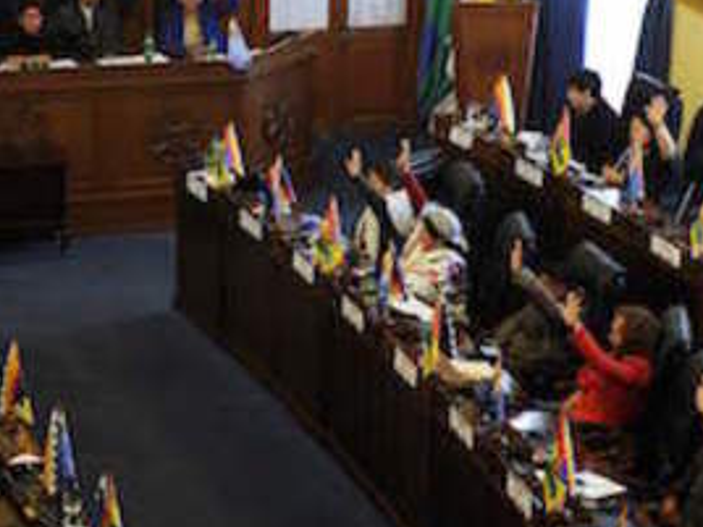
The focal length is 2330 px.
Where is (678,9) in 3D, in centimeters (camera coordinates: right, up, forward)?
(205, 160, 1467)

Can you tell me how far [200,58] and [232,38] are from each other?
335mm

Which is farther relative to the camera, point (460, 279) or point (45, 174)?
point (45, 174)

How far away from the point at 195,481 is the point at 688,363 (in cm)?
272

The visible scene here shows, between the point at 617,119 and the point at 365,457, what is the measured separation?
3.43 meters

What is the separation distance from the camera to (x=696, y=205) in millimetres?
13136

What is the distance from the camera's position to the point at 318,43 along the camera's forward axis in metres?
16.1

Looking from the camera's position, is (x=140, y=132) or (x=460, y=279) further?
(x=140, y=132)

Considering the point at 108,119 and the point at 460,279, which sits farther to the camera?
the point at 108,119

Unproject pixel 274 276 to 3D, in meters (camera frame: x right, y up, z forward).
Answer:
(-0.40, -0.07, 12.14)

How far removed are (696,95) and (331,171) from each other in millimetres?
2888

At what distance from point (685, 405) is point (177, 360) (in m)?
3.80

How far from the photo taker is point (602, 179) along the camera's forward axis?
41.9ft

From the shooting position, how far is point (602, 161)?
13604mm

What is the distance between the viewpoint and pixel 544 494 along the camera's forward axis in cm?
899

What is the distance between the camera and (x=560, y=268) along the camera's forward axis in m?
11.9

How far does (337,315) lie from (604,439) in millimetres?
1651

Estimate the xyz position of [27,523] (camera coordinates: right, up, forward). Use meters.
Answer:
(-1.25, -1.00, 9.01)

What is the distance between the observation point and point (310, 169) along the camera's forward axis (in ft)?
52.6

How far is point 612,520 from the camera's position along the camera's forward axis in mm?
8881

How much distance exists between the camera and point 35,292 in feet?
45.5
